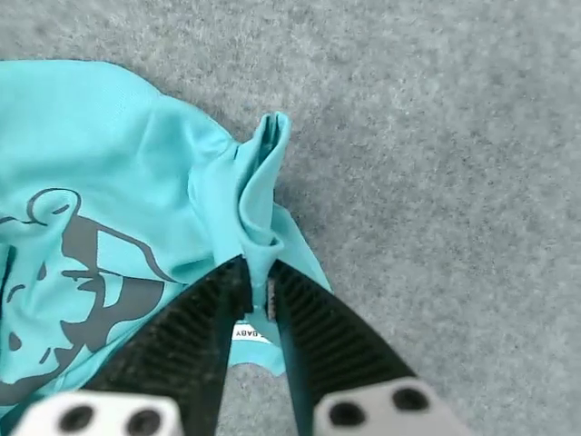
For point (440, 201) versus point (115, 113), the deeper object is point (440, 201).
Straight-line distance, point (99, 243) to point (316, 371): 16.2 cm.
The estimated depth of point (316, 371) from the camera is 8.7 cm.
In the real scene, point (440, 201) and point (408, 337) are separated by 9.3 cm, point to point.
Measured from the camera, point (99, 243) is 21.2 cm away.
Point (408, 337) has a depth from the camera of 27.5 cm.
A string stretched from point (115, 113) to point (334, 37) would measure 13.0 cm.
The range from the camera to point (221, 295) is 10.9 cm.
